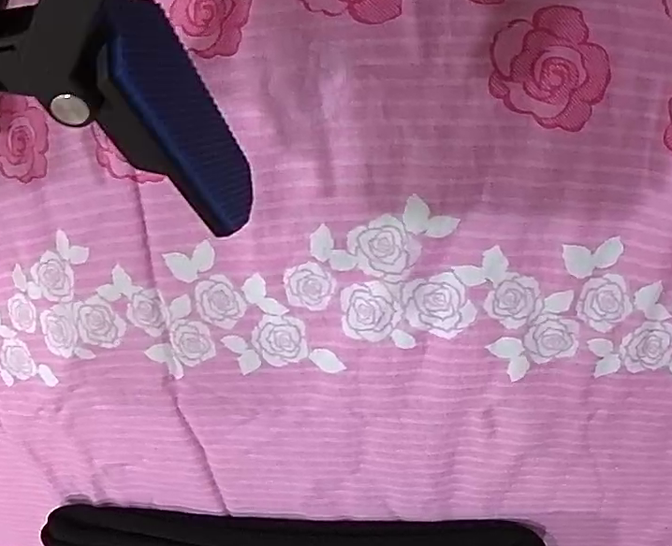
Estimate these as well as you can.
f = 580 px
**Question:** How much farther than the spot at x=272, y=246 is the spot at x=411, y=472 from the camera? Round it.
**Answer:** About 5 centimeters

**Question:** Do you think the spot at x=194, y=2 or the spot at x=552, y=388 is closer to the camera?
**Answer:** The spot at x=194, y=2

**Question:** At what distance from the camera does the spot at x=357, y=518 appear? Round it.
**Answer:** About 28 centimeters

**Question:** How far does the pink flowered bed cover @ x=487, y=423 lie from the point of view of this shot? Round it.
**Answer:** About 23 centimeters

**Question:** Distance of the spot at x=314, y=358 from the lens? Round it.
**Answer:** About 23 centimeters

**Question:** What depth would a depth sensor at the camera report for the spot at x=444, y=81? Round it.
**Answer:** About 17 centimeters

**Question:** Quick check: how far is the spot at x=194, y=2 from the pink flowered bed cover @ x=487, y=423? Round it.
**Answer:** About 20 centimeters

